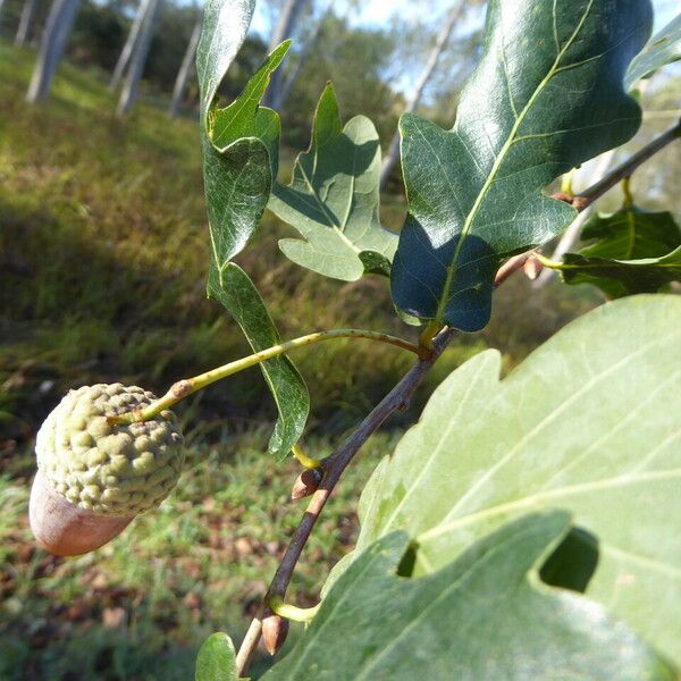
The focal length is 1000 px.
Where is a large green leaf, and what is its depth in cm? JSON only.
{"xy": [468, 621], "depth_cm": 8.8}
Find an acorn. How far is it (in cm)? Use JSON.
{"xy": [99, 468], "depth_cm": 12.9}
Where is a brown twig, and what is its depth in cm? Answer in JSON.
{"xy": [328, 486], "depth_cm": 12.2}
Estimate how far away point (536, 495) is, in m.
0.092
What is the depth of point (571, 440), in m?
0.092
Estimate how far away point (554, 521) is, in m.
0.087
